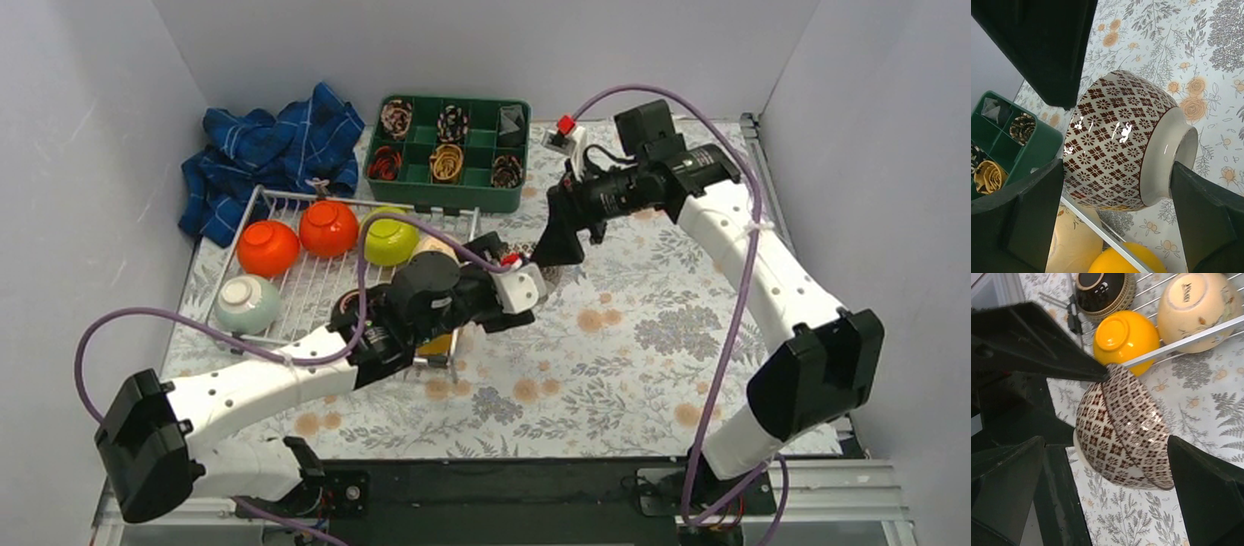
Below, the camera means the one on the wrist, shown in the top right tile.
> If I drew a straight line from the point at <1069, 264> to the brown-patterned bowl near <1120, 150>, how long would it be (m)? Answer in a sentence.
They're about 0.227 m apart.
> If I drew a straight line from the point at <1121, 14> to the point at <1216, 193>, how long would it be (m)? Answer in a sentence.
They're about 0.526 m apart.
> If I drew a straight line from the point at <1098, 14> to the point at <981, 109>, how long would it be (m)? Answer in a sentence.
They're about 0.367 m apart.
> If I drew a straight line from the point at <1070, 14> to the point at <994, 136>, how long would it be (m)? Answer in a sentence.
They're about 0.575 m apart.
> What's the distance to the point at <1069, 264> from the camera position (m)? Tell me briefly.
About 0.284 m.
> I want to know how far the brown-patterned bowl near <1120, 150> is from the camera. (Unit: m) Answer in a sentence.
It's about 0.129 m away.
